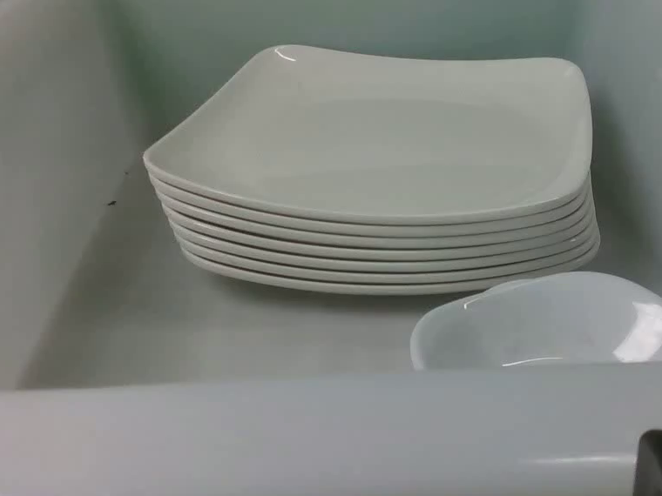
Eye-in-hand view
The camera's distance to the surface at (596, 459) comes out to 13.3 cm.
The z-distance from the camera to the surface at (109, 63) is 57.6 cm.
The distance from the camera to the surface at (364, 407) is 14.7 cm.
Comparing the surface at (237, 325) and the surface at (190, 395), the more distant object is the surface at (237, 325).
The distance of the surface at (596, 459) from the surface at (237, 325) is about 29.9 cm.
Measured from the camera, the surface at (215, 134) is 47.9 cm away.
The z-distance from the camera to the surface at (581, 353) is 33.5 cm.
